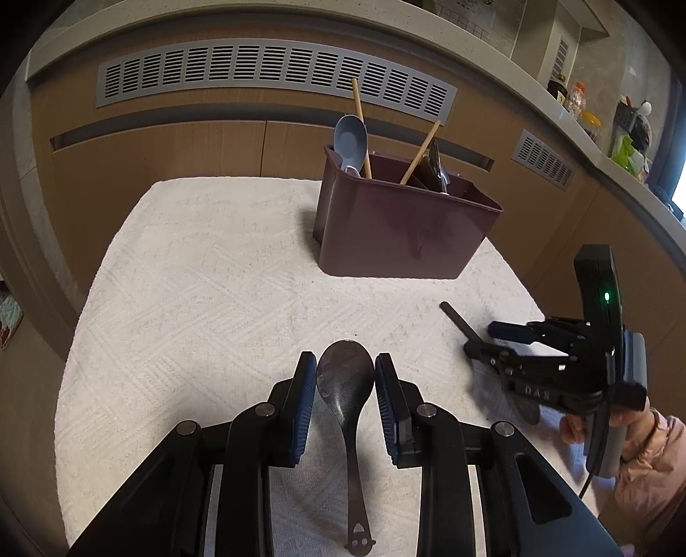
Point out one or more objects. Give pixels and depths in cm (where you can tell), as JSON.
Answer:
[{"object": "dark metal spoon", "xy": [347, 411], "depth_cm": 10.6}, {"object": "pale blue spoon", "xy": [352, 137], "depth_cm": 22.3}, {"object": "pink sleeve", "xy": [643, 454]}, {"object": "maroon utensil caddy", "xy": [399, 232], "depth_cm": 23.0}]

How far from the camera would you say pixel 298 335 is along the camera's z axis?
0.661 ft

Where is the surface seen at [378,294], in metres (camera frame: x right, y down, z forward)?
(0.034, 0.005, 0.254)

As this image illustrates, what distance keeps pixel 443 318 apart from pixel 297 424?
0.698 ft

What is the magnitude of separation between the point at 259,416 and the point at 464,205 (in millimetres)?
234

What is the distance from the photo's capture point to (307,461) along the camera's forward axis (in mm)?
137

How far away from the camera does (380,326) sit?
0.228m

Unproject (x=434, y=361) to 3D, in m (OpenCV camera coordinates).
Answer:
(0.079, 0.062, 0.213)

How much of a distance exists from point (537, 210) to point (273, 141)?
0.672 m

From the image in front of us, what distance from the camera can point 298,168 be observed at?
0.393 m

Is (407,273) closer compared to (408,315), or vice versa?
(408,315)

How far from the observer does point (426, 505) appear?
0.045 metres

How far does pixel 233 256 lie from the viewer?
24.3 centimetres

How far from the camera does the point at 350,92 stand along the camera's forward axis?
0.311 meters

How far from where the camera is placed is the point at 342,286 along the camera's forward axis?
250 millimetres

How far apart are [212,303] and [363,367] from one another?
147 millimetres

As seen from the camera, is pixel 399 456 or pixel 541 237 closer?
pixel 399 456

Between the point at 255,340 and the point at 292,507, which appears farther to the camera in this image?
the point at 255,340
